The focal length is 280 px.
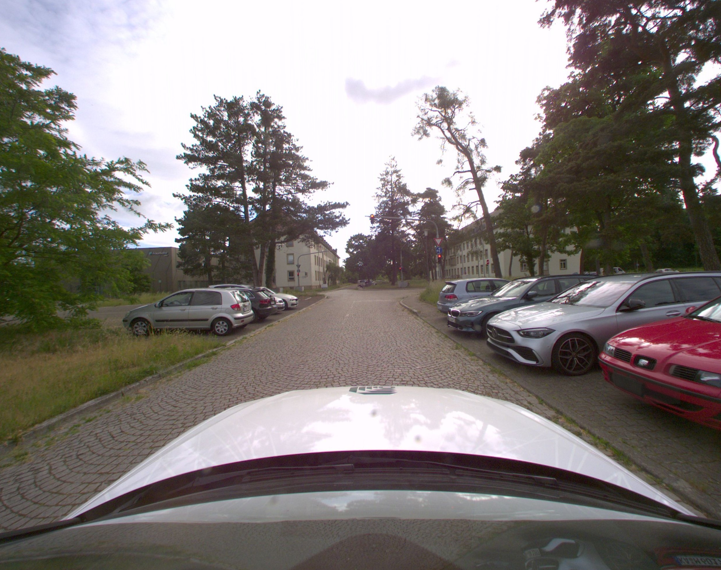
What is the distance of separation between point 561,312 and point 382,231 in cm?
4636

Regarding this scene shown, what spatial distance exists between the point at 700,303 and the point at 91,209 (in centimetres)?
1387

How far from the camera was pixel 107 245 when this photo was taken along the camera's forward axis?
8027 mm

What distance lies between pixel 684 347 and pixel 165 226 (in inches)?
558

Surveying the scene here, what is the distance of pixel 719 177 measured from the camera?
8.63 meters

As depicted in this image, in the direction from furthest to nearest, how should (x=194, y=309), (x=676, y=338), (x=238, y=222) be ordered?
(x=238, y=222) → (x=194, y=309) → (x=676, y=338)

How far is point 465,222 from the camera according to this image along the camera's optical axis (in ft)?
96.9

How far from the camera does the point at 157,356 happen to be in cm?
595

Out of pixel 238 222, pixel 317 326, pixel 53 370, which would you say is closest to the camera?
pixel 53 370

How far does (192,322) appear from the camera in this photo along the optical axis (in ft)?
29.5

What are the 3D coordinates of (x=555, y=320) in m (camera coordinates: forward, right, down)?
(4.39, 3.10, 0.55)

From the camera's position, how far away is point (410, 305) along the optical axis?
52.2 ft

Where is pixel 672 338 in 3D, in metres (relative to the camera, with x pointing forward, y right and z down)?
(2.84, 3.24, 0.55)

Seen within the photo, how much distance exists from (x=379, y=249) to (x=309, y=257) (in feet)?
48.9

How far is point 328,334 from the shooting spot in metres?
8.36

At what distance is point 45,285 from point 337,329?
7838 millimetres

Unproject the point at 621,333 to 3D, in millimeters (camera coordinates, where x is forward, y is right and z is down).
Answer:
(3366, 3198, 583)

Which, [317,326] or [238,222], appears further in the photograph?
[238,222]

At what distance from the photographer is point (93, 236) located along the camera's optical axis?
338 inches

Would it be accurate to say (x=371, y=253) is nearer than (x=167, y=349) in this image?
No

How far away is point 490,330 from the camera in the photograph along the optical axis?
5.20 meters

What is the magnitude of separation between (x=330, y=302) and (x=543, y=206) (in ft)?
49.8

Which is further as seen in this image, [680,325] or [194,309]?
[194,309]
